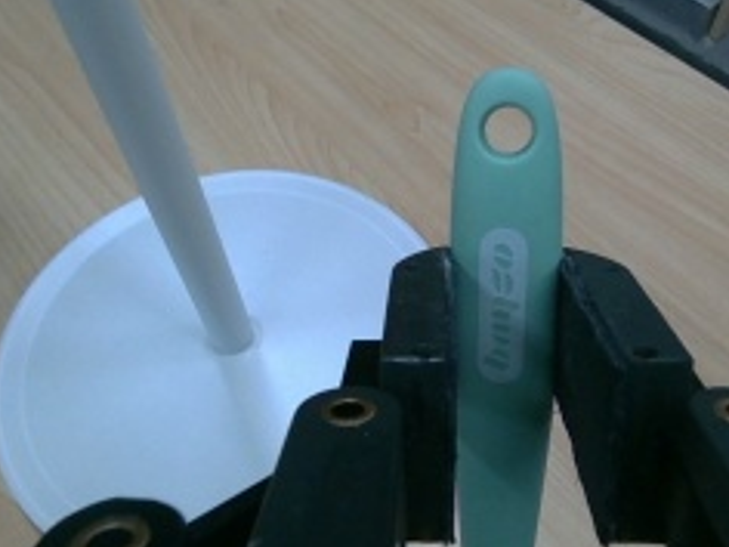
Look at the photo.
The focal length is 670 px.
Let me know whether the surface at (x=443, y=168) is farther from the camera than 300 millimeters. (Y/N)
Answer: Y
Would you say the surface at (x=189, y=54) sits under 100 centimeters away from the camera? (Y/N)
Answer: Y
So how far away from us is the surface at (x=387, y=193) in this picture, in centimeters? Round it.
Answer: 38
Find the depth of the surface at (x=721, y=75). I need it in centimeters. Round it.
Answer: 136
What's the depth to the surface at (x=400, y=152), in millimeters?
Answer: 392
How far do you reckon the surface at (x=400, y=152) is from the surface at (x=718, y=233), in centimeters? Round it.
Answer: 19
